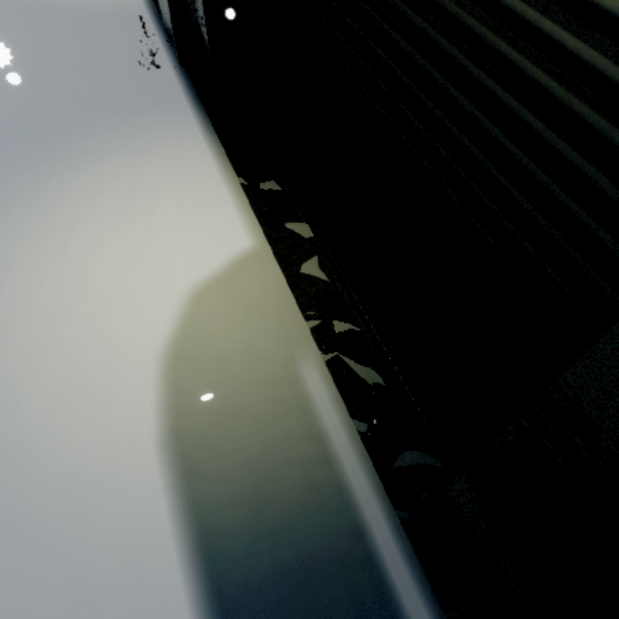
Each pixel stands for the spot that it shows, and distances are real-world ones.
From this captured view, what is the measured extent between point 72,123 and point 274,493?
454 centimetres

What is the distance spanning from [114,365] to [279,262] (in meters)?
1.63

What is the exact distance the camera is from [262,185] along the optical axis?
15.8ft

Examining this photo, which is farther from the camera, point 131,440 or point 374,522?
point 131,440

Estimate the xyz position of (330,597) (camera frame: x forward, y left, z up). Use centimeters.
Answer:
(250, -13, -163)

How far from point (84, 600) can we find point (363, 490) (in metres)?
1.63

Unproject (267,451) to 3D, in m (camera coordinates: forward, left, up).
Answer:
(2.99, 0.27, -0.95)

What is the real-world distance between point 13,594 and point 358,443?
6.71ft

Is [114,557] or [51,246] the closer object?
[114,557]

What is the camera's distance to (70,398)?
3.19 m

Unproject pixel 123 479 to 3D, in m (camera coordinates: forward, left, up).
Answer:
(2.88, 1.13, -1.05)

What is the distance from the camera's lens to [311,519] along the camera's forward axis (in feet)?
9.02

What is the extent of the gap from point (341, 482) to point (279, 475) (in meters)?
0.40

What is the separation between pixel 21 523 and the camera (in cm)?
274

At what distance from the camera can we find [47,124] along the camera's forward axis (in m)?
5.02

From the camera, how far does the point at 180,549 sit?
2.65 metres

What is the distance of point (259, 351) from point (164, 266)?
1.20m

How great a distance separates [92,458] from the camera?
9.69 feet

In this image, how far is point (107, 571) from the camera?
8.48ft

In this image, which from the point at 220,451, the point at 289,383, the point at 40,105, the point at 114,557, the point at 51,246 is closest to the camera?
the point at 114,557

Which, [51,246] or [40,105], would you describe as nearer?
[51,246]

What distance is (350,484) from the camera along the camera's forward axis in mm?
2867

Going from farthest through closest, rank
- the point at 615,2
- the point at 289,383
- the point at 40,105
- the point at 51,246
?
the point at 40,105
the point at 51,246
the point at 289,383
the point at 615,2
